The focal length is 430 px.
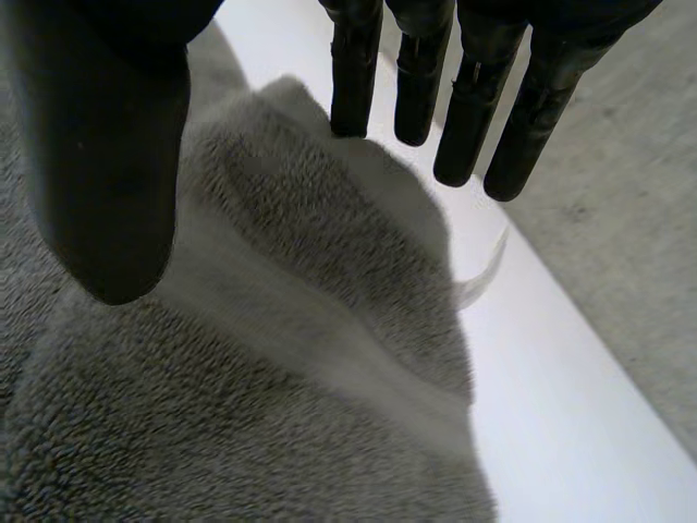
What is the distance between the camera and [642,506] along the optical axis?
0.399 meters

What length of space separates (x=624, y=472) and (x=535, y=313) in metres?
0.171

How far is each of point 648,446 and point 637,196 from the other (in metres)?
0.281

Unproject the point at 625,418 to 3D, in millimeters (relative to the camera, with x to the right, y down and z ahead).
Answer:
(310, 178, 469)

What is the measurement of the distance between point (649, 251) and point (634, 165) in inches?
4.04

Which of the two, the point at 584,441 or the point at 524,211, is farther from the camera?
the point at 524,211

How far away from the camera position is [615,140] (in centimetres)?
50.4

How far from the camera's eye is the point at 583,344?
509mm

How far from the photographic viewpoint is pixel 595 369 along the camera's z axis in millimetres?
490

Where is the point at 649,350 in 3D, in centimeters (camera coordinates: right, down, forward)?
(37.0, 11.2, 51.6)

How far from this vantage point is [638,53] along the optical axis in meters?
0.478

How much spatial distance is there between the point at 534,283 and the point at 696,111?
24.7 cm

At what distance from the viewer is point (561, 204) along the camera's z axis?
1.808 ft

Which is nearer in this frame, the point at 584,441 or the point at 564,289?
the point at 584,441

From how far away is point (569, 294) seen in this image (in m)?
0.559

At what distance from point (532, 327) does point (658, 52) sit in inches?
13.10

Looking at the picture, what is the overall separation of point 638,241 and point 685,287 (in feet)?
0.227

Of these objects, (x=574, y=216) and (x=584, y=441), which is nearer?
(x=584, y=441)

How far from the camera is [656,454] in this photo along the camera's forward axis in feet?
1.524

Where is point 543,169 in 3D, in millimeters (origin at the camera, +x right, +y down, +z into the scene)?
(260, -115, 557)

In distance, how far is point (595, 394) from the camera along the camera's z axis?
18.15 inches
